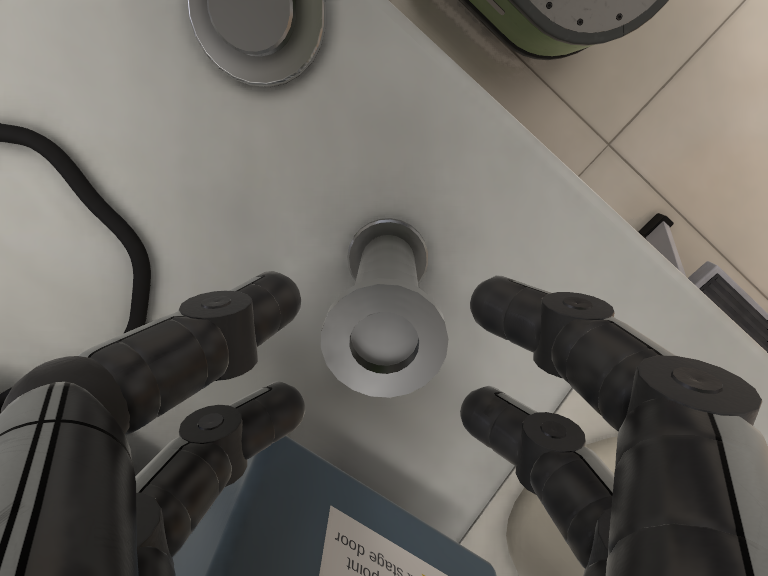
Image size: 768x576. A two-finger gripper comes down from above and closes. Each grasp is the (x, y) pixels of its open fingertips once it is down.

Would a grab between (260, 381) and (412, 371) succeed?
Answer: No

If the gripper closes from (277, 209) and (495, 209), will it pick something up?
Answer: No

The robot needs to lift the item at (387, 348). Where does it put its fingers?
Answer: [[302, 299], [467, 307]]

